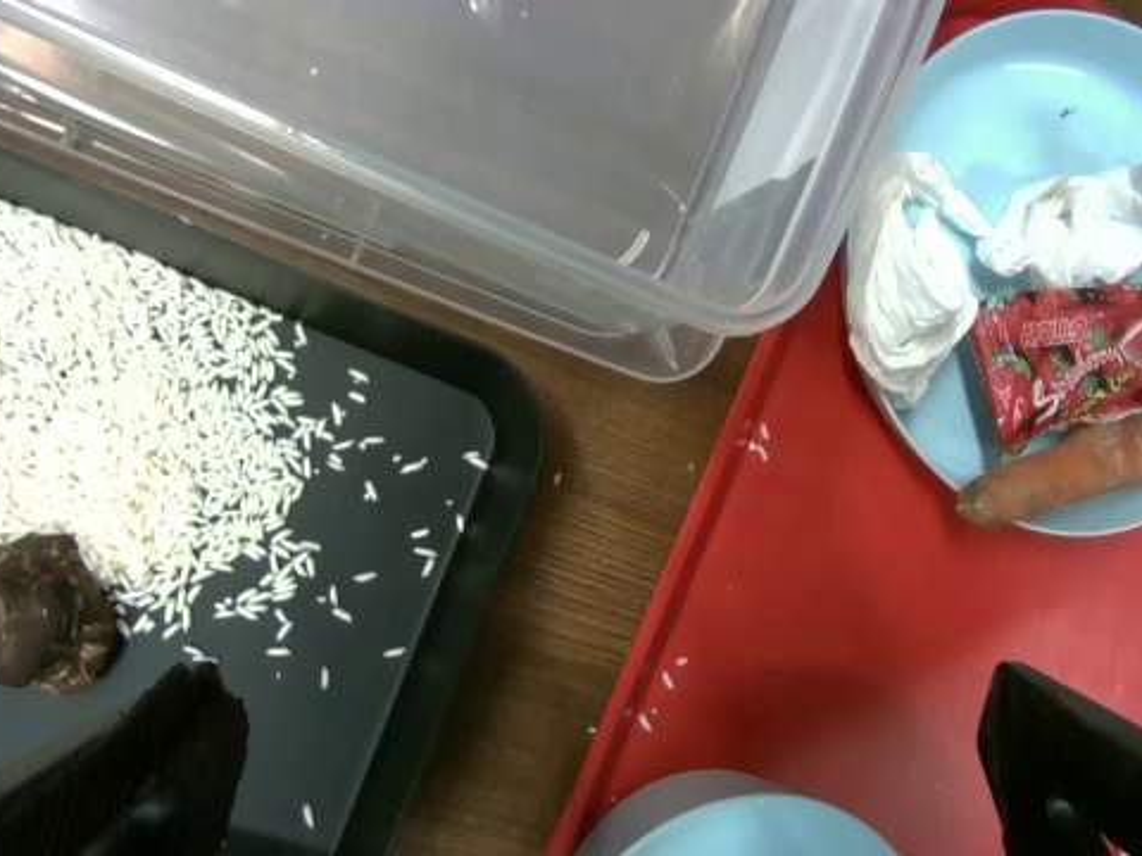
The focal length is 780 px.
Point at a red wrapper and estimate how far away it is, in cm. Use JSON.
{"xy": [1112, 345], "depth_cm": 26.2}
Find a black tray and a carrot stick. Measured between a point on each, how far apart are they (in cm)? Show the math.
Black tray: at (434, 607), depth ≈ 23.9 cm
Carrot stick: at (1112, 452), depth ≈ 25.2 cm
Offset across the image ≈ 22.5 cm
Depth offset = 25.2 - 23.9 = 1.3 cm
Total distance = √(offset across the image² + depth offset²) = √(22.5² + 1.3²) = 22.5 cm
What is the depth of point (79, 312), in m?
0.218
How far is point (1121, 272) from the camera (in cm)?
27.4
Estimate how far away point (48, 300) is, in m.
0.217
